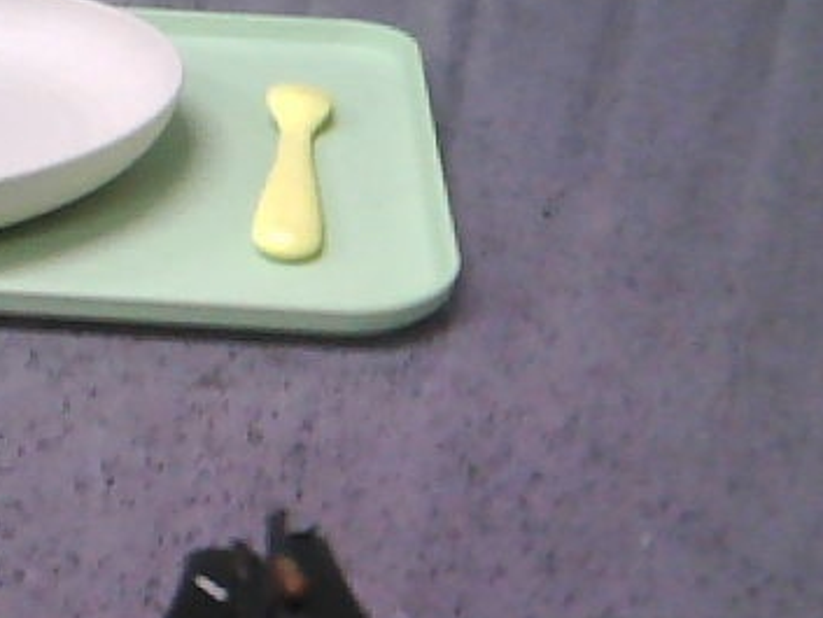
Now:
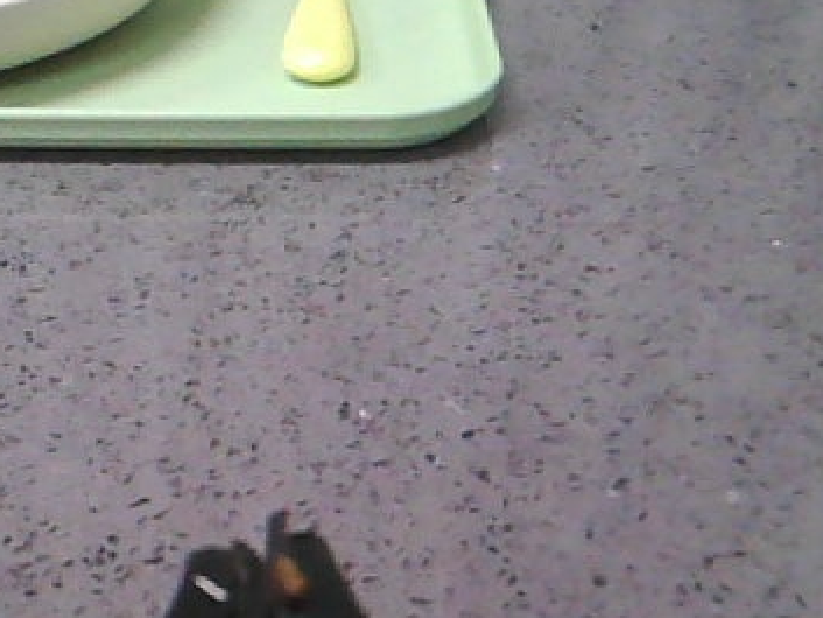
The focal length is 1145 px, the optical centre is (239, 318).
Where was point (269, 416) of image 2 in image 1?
out of view
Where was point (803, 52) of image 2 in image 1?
[740, 252]
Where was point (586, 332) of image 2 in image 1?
[531, 545]
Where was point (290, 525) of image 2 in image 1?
out of view
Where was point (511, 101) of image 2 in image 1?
[467, 291]
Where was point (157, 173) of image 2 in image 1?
[127, 347]
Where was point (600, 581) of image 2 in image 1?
out of view
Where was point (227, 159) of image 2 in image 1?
[195, 336]
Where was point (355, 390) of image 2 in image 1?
hidden
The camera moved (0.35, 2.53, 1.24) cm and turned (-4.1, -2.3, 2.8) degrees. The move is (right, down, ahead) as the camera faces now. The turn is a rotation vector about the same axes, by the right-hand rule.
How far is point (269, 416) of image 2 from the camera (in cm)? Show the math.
In image 1: out of view, so can't triangulate
Depth ≈ 21.9 cm
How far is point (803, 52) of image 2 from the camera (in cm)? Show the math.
In image 1: (740, 252)
Lens distortion: small
With the camera's turn undone = (740, 252) rotated by (4.1, 2.3, -2.8) degrees = (794, 141)
Disparity in y = 141 − 52 = 89 px
Pixels from centre = 141 − 318 = -177 px
Depth = (focal length × move down − pixels from centre × move ahead) ÷ disparity = (1145 × 2.53 − (-177) × 1.24) ÷ 89 = (2896.85 − (-219.48)) ÷ 89 = 3116.33 ÷ 89 = 35.0 cm
